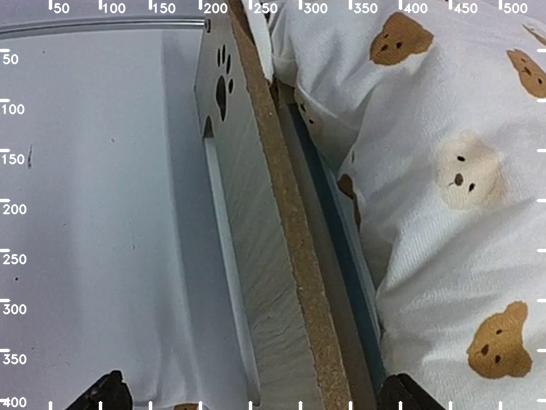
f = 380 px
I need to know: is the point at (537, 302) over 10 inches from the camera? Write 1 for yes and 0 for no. 0
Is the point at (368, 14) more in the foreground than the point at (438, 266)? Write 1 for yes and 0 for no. 0
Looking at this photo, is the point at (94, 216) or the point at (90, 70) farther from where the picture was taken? point at (90, 70)
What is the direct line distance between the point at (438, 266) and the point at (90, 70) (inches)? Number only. 15.4
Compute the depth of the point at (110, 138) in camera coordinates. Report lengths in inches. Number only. 13.4
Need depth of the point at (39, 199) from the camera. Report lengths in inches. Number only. 11.6
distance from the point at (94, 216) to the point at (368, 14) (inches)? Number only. 10.3
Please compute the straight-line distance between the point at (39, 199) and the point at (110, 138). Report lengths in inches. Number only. 3.5
